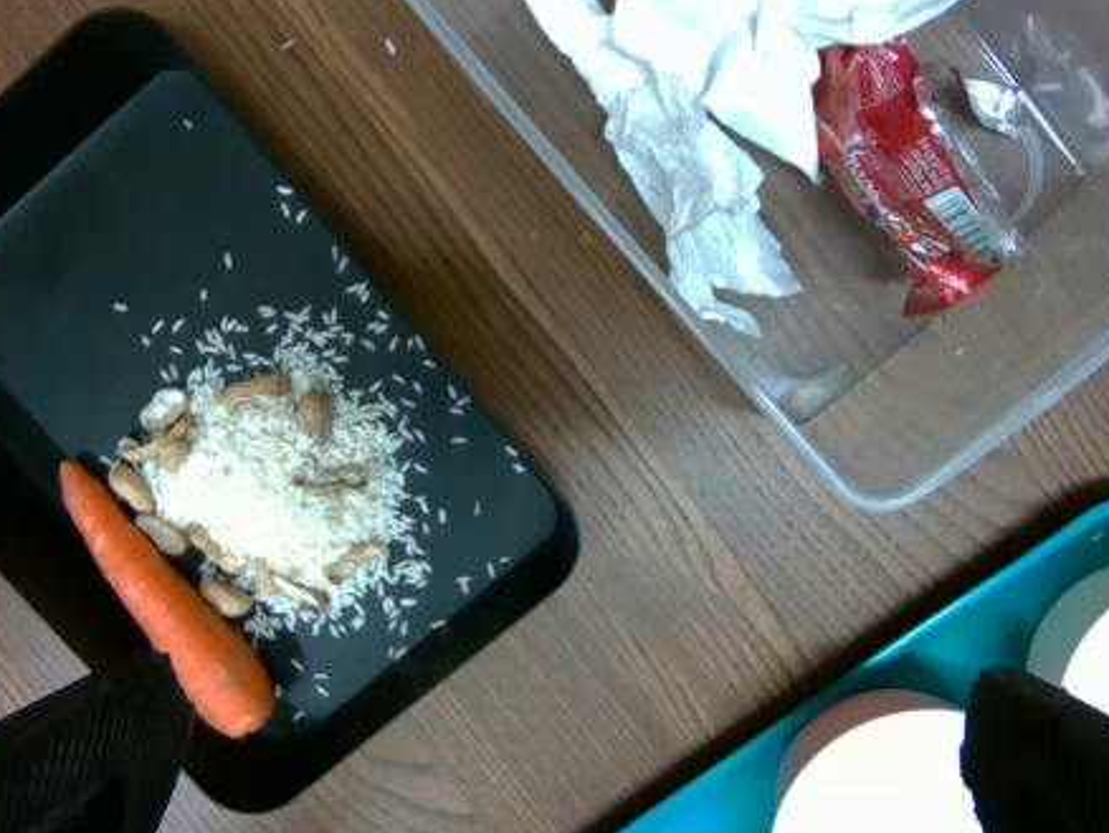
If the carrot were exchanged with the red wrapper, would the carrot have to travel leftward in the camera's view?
no
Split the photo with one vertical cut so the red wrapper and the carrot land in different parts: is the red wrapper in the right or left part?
right
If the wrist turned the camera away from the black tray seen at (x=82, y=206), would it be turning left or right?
right
